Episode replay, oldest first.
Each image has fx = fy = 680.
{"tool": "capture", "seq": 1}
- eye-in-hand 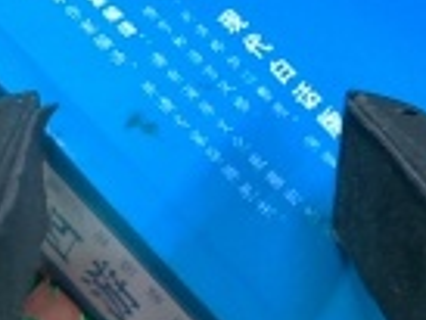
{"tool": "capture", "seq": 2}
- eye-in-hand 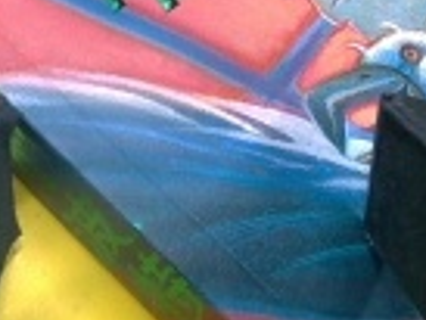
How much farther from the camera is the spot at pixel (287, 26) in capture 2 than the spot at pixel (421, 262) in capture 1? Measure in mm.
39 mm.

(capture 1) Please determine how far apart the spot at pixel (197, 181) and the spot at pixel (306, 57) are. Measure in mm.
40 mm.

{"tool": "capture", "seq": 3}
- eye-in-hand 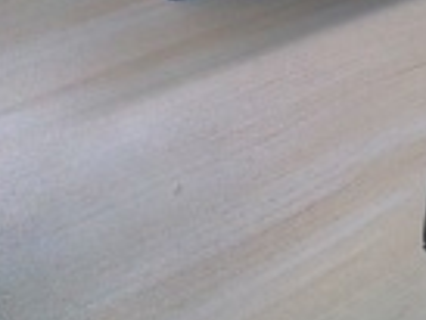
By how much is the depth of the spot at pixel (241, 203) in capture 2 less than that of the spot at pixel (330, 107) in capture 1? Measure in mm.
38 mm.

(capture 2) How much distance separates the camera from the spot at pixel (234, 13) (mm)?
114 mm.

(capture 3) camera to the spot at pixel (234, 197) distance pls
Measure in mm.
152 mm.

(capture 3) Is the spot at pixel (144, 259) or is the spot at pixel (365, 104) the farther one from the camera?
The spot at pixel (365, 104).

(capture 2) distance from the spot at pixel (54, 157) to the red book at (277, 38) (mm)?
46 mm.

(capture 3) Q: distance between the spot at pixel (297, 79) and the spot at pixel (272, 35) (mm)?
13 mm.

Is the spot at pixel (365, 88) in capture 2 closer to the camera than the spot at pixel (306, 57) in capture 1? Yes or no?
Yes.

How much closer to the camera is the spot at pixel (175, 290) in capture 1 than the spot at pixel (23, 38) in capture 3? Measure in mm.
42 mm.

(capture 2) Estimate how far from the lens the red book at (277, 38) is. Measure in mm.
115 mm.

